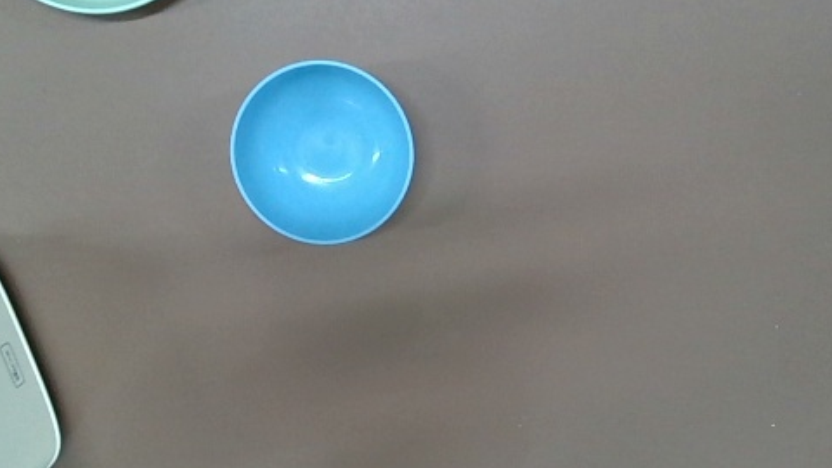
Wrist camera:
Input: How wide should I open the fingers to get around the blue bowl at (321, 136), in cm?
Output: Looks like 13.4 cm.
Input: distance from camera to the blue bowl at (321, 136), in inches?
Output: Depth: 20.6 in.
